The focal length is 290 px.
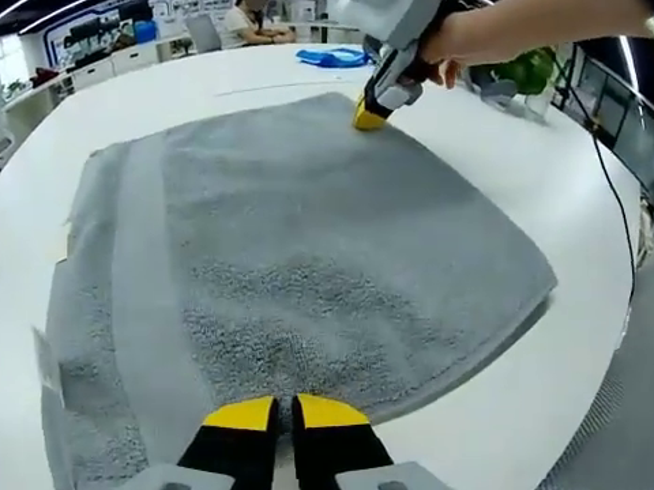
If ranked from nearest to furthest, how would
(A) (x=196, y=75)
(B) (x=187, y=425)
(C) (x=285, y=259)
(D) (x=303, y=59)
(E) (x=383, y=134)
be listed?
1. (B) (x=187, y=425)
2. (C) (x=285, y=259)
3. (E) (x=383, y=134)
4. (A) (x=196, y=75)
5. (D) (x=303, y=59)

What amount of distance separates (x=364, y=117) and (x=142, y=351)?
0.286 m

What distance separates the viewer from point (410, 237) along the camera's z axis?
198mm

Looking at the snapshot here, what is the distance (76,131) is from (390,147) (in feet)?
1.673

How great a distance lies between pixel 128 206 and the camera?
0.653 feet

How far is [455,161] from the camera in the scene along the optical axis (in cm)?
29.9

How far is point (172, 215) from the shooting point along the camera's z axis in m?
0.193

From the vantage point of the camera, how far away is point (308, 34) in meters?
3.248

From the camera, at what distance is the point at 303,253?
178 mm

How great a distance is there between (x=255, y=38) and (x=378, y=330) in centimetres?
213.5

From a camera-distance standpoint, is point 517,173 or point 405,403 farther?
point 517,173

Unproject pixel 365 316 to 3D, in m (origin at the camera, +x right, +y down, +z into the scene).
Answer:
(0.021, 0.038, 0.150)

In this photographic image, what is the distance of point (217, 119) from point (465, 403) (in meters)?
0.378

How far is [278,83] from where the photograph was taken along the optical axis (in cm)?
45.2

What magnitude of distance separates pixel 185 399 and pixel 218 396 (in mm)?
17

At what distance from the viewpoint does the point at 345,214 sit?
20.7cm

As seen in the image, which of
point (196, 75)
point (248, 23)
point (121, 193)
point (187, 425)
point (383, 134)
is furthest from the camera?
point (248, 23)

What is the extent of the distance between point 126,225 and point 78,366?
0.116 m

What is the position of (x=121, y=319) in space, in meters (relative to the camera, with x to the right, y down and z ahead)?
(-0.116, 0.041, 0.131)

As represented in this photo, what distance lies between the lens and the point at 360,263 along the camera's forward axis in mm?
175

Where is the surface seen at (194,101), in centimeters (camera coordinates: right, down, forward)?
(-20.2, -23.3, 38.2)

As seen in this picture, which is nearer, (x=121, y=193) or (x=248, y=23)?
(x=121, y=193)

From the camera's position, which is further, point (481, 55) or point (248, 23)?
point (248, 23)
